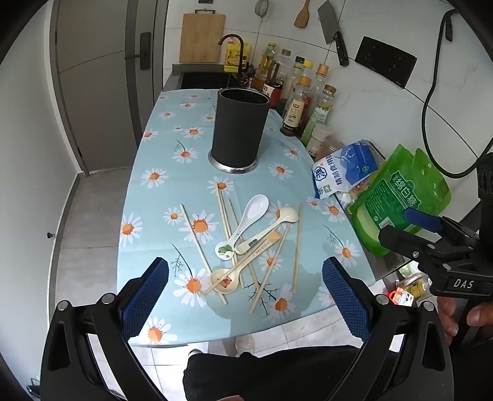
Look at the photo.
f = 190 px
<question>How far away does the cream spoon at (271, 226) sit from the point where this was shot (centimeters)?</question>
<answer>about 34.2 cm</answer>
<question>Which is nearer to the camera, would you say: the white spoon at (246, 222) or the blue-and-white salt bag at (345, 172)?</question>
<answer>the white spoon</answer>
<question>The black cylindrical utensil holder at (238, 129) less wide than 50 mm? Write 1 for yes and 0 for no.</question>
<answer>0</answer>
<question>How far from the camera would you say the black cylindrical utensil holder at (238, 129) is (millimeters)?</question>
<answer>about 342 mm</answer>
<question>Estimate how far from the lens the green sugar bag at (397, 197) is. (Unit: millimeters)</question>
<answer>about 287 mm</answer>
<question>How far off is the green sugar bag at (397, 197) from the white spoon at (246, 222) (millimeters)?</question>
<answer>about 303 mm</answer>
